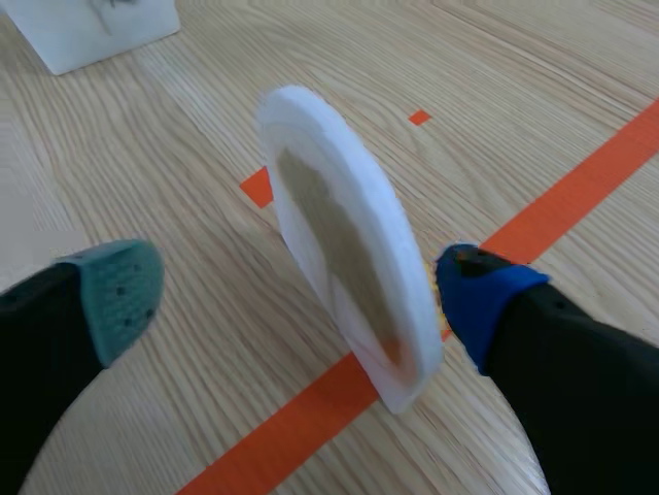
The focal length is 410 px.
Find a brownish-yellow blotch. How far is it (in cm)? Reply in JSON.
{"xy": [346, 255], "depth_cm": 10.1}
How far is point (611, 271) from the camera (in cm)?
16.5
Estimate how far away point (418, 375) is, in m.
0.094
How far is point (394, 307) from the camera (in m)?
0.086
